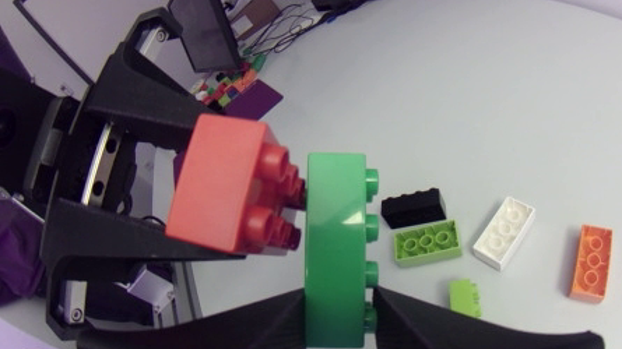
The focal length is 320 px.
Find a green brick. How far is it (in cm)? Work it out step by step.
Location: (337, 249)
Edge pixels: (341, 154), (341, 348)
Size in the image = 348 - 154 = 194 px
True size: about 7.5 cm
Depth = focal length * true size / size in the image = 320 * 7.5 / 194 = 12.4 cm
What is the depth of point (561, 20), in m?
0.40
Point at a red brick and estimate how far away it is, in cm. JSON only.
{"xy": [229, 186], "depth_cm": 6.8}
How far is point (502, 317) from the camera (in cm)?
24.0
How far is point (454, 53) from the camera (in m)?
0.47
